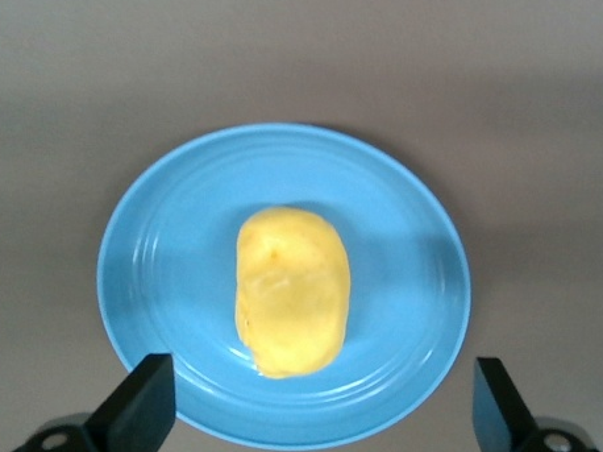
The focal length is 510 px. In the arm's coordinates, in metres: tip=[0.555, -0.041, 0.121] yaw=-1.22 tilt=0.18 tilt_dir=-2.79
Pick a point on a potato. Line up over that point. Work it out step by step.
Potato: pixel (294, 272)
Spot straight below the gripper: (338, 248)
Error right in the image ≈ -0.020 m
Error up in the image ≈ -0.005 m
Image right, in the arm's axes = (cos(yaw), sin(yaw)) = (cos(-1.22), sin(-1.22)) = (0.344, -0.939)
Image up, in the arm's axes = (-sin(yaw), cos(yaw)) = (0.939, 0.344)
Move = error right × image right + error up × image up = -0.020 × (0.344, -0.939) + (-0.005) × (0.939, 0.344) = (-0.012, 0.017) m
Target = tip + move = (0.555, -0.041) + (-0.012, 0.017) = (0.543, -0.024) m
Distance to move = √((-0.012)² + 0.017²) = 0.021 m
Already lined up (within 0.02 m)? 0.021 ≥ 0.02, so no
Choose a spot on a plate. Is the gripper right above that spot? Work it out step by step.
Plate: pixel (167, 253)
Spot straight below the gripper: (338, 248)
Error right in the image ≈ -0.095 m
Error up in the image ≈ -0.012 m
Image right, in the arm's axes = (cos(yaw), sin(yaw)) = (cos(-1.22), sin(-1.22)) = (0.344, -0.939)
Image up, in the arm's axes = (-sin(yaw), cos(yaw)) = (0.939, 0.344)
Move = error right × image right + error up × image up = -0.095 × (0.344, -0.939) + (-0.012) × (0.939, 0.344) = (-0.044, 0.085) m
Target = tip + move = (0.555, -0.041) + (-0.044, 0.085) = (0.511, 0.044) m
Distance to move = √((-0.044)² + 0.085²) = 0.096 m
Lined up (within 0.02 m)? 0.096 ≥ 0.02, so no
